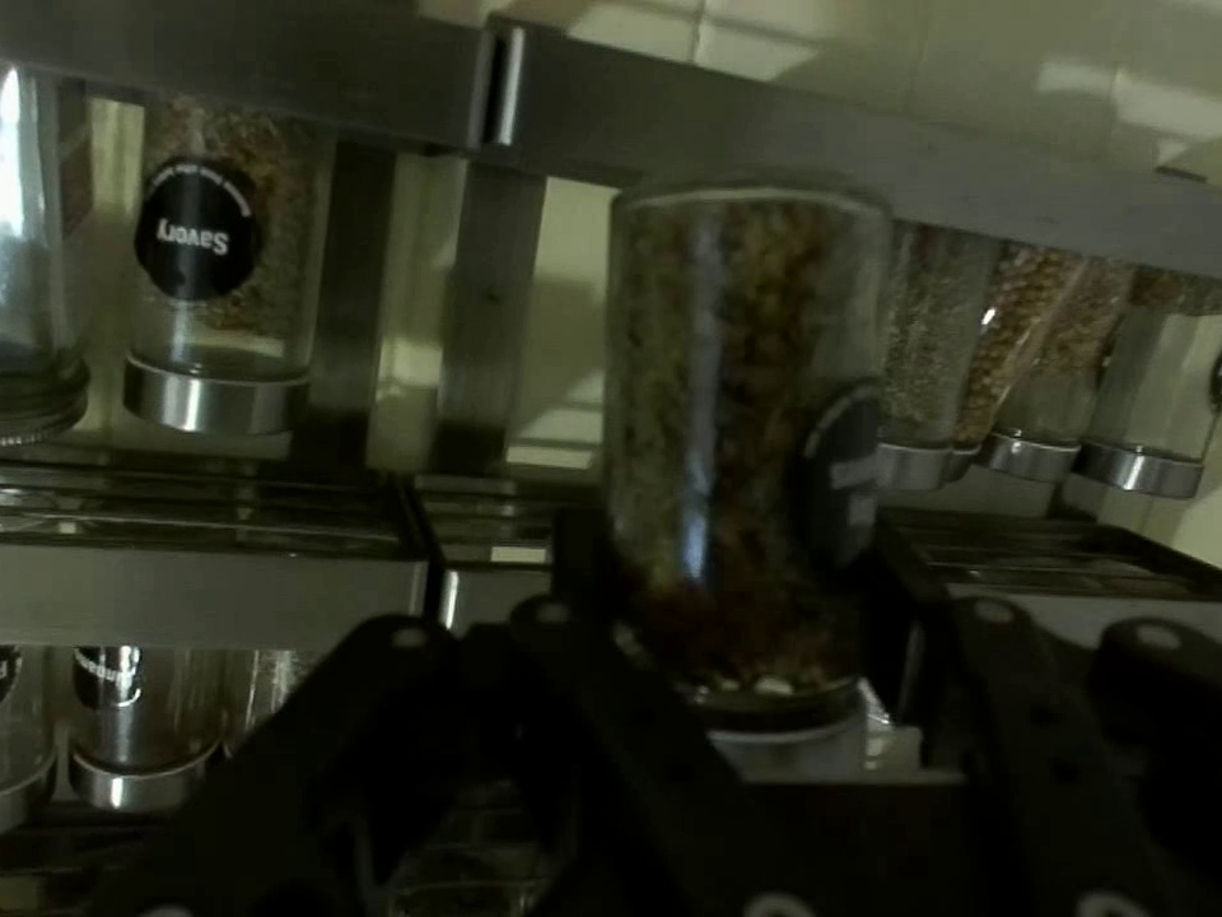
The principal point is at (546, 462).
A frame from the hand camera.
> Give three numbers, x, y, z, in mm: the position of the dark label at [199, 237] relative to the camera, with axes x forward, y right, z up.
(211, -79, 51)
